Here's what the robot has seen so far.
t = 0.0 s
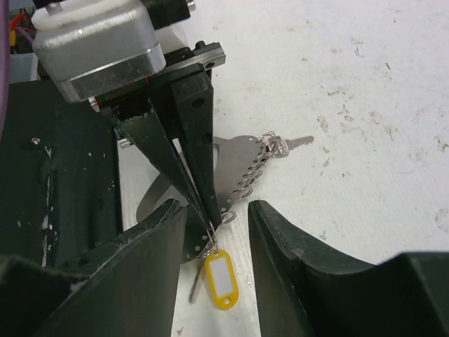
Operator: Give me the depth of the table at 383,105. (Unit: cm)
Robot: Around 36.2 cm.
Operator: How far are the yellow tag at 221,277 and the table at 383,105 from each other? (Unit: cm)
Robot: Around 27.5 cm.
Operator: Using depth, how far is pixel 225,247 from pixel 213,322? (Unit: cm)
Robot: Around 6.1 cm.
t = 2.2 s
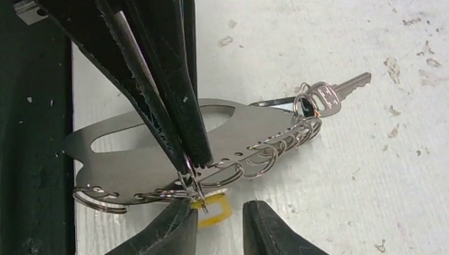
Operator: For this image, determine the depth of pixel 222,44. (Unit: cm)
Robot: Around 29.0 cm.
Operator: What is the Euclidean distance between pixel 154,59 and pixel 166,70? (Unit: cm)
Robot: Around 0.5 cm.
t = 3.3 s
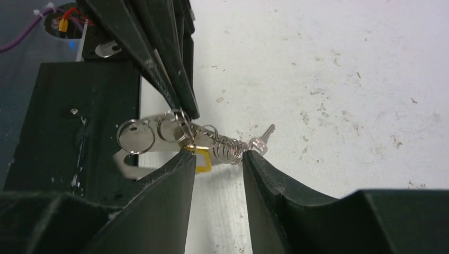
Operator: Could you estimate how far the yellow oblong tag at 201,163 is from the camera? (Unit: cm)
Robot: Around 16.4 cm.
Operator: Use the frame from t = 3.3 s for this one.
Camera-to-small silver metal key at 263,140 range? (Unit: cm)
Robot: Around 29.8 cm.
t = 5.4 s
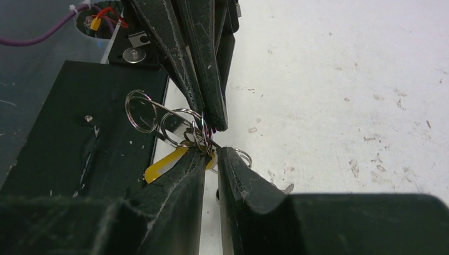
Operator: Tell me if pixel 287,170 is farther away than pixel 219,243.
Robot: Yes.
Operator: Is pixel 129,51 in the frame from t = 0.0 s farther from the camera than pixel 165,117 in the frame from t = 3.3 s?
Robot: No.
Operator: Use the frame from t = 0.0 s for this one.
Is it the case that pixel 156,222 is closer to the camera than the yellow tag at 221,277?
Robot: Yes.
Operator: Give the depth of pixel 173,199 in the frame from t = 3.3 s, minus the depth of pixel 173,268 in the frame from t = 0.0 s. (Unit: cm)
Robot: -3.2 cm.
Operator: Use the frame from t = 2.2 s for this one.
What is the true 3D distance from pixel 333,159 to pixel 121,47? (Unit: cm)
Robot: Around 17.1 cm.
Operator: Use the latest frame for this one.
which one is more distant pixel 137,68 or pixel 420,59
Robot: Pixel 420,59.
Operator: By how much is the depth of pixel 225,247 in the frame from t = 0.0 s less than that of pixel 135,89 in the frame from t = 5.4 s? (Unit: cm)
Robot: 6.2 cm.
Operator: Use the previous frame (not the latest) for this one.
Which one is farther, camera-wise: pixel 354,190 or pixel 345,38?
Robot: Pixel 345,38.
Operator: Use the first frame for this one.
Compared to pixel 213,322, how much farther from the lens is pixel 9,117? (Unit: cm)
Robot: Around 7.8 cm.
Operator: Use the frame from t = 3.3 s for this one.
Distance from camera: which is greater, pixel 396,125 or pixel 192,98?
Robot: Pixel 396,125.
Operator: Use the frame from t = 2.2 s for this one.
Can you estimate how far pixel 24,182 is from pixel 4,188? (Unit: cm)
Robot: Around 1.2 cm.
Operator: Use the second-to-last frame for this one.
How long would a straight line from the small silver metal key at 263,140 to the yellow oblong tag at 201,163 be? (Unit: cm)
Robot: Around 15.0 cm.
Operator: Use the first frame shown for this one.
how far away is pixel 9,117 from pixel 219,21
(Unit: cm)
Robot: Around 28.6 cm.
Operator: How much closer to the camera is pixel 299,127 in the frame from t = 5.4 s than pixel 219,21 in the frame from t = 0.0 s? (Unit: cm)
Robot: 8.3 cm.
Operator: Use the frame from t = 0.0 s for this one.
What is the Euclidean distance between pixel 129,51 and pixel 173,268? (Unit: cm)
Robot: Around 8.4 cm.
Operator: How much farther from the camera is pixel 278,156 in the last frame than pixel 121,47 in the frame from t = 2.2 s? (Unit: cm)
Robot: 18.6 cm.
